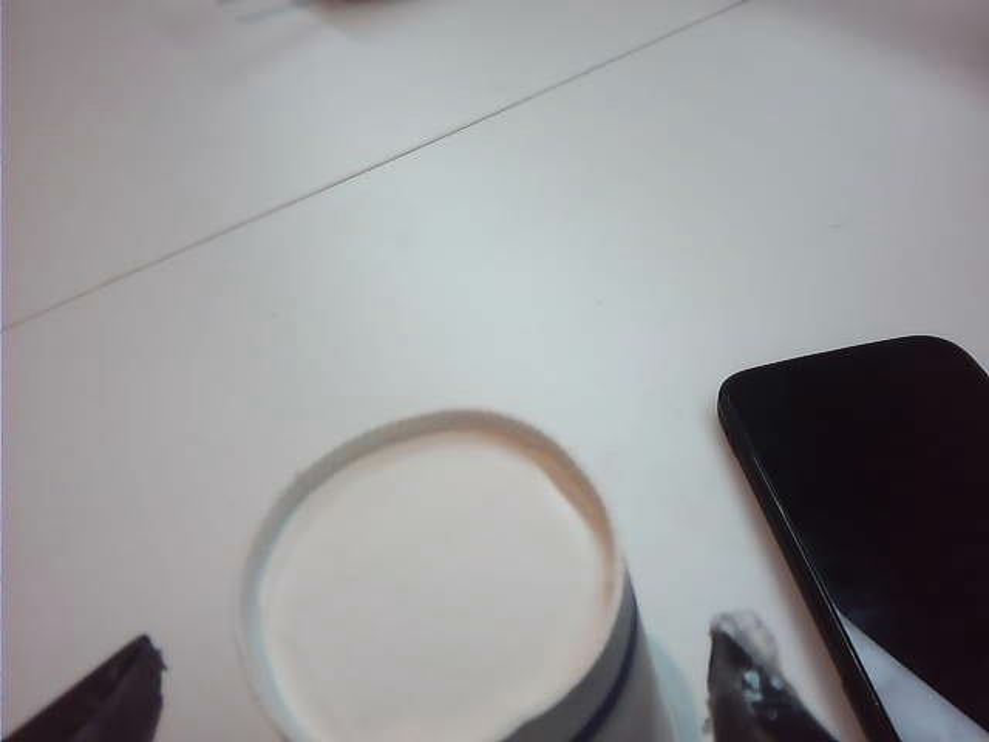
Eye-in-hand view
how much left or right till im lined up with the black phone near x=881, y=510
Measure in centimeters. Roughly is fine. right 11
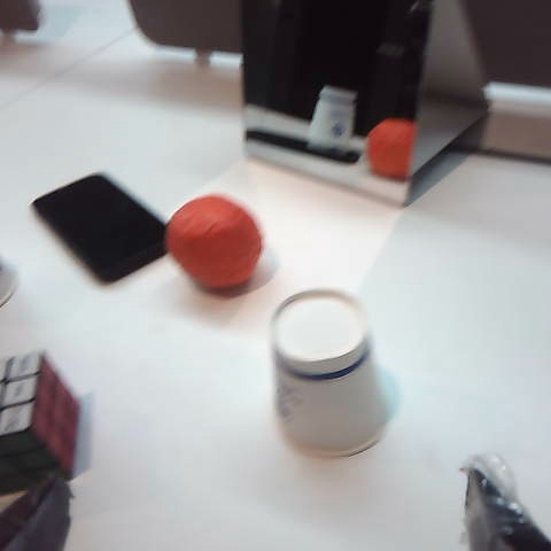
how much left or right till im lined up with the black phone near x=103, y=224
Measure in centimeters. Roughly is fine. left 20
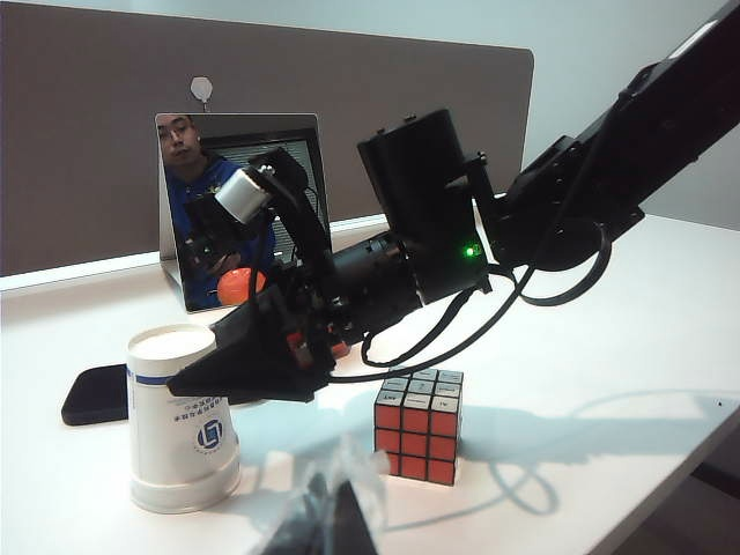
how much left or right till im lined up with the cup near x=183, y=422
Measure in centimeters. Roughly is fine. left 11
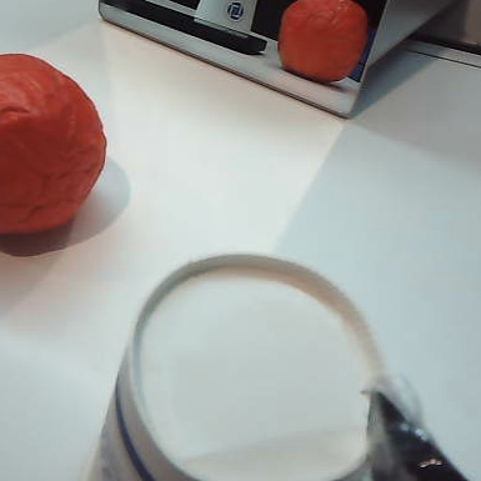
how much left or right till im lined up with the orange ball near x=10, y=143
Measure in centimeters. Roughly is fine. left 7
